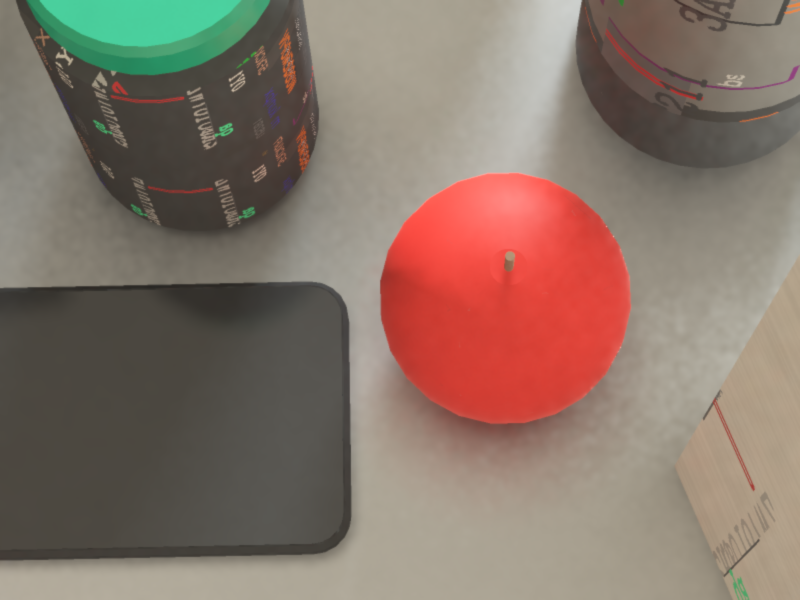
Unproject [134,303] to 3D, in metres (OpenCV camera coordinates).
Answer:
(-0.076, 0.001, 0.615)

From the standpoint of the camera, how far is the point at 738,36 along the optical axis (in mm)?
534

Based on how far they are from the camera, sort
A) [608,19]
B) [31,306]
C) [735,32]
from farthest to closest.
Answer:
1. [31,306]
2. [608,19]
3. [735,32]

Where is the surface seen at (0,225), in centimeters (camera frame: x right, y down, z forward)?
(-11.6, -2.2, 63.1)

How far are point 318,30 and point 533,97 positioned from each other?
6.7 centimetres

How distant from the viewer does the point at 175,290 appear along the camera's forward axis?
0.616 metres

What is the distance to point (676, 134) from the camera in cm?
60.9

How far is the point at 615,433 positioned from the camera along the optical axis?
61.2 cm

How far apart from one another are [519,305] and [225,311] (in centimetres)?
9.8

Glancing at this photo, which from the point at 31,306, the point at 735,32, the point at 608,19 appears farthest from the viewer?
the point at 31,306

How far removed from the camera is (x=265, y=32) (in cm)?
51.8

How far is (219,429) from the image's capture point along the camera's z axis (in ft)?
1.987

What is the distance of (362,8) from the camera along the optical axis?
647 millimetres

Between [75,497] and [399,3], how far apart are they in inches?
6.91

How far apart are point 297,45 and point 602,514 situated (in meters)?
0.160

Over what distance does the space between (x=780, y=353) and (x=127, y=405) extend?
0.226m

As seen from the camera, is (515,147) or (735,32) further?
(515,147)

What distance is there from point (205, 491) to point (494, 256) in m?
0.109

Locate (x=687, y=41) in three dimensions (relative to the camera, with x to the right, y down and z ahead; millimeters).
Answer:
(73, -65, 546)

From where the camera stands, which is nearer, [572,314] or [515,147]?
[572,314]

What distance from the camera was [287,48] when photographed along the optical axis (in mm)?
540

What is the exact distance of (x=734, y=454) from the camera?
1.721ft
